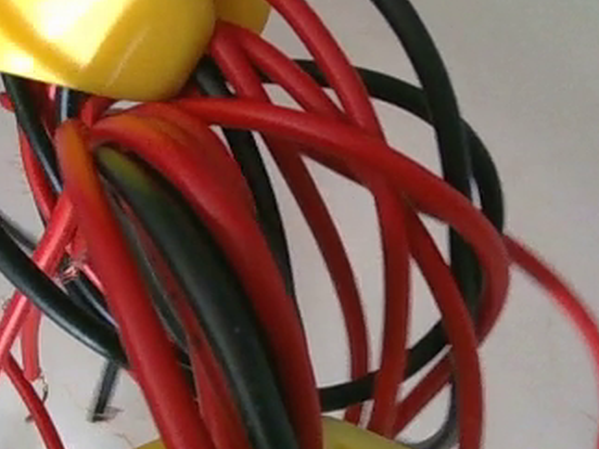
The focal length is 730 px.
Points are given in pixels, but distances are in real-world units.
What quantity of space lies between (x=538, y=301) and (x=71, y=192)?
267 millimetres

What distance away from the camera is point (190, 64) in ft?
0.278

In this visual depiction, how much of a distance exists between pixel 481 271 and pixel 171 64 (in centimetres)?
4.6

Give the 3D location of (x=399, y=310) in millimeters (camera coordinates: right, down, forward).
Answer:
(13, 11, 96)

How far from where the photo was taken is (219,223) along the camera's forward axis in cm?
6.1

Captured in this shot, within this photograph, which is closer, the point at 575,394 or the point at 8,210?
the point at 575,394

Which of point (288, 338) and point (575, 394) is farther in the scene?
point (575, 394)

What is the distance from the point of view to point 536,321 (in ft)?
0.974

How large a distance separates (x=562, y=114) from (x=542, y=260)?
0.240 ft

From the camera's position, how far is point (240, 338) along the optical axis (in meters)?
0.057

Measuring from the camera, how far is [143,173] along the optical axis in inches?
2.47

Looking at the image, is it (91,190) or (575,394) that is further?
(575,394)

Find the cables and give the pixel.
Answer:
(234,229)

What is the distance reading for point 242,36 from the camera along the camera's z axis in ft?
0.277

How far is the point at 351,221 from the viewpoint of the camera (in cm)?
33.4

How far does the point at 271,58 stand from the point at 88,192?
0.107ft

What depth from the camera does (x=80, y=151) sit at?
0.064 metres

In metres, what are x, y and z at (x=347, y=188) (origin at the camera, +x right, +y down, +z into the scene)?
(0.022, -0.017, 0.342)
